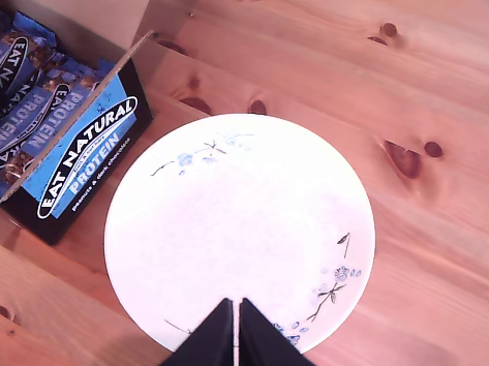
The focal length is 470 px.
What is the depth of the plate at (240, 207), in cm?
33.8
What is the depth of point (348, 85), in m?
0.420
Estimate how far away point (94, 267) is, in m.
0.369
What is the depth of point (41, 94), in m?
0.384
